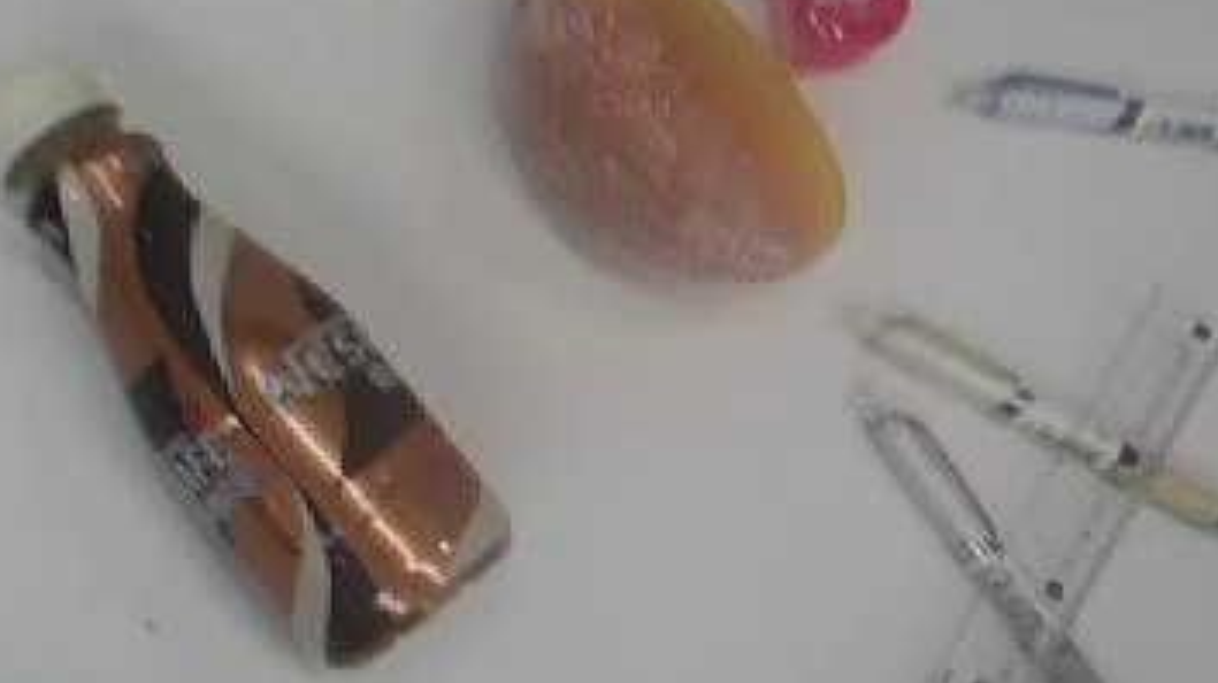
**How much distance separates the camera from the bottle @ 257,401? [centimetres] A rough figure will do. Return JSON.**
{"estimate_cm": 38}

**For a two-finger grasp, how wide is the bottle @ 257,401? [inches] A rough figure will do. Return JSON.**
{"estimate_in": 2}

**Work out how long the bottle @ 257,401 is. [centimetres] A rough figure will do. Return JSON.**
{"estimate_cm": 16}

